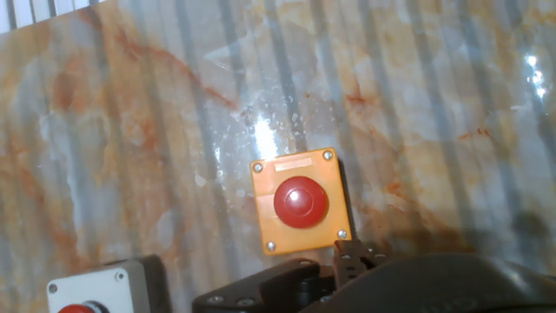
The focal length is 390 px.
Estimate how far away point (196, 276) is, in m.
0.385
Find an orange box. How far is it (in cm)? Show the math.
Pixel: (301, 203)
Endpoints: (291, 154), (308, 249)
Apparent size = √((308 - 291)² + (249 - 154)²) = 97 px
Physical size ≈ 7.7 cm
Distance = focal length × physical size / apparent size = 390 × 7.7 / 97 = 31.0 cm
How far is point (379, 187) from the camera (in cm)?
37.6
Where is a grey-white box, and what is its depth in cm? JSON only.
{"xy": [99, 291], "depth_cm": 32.1}
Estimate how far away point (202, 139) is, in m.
0.394
